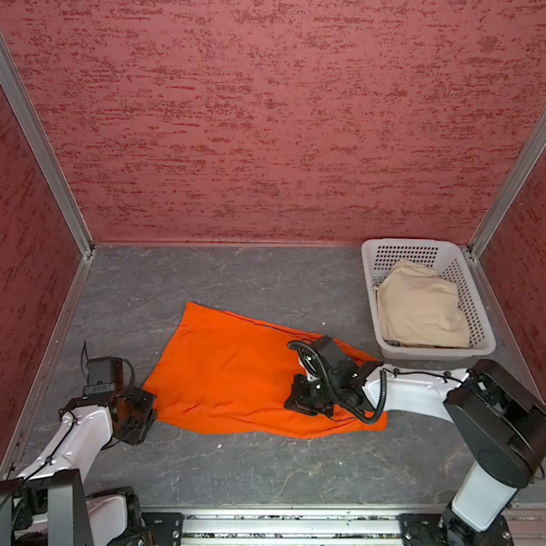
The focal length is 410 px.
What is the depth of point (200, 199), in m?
1.13
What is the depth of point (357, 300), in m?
1.12
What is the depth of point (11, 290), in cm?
90.5
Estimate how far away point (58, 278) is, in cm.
112.3
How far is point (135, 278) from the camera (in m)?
1.16
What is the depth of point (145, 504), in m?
0.80
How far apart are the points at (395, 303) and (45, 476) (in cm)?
83.5
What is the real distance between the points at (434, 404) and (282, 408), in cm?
40.2
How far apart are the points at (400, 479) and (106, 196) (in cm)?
101.1
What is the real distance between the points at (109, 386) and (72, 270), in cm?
62.5
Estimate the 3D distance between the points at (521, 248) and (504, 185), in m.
0.18
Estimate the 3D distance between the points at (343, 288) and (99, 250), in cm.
74.1
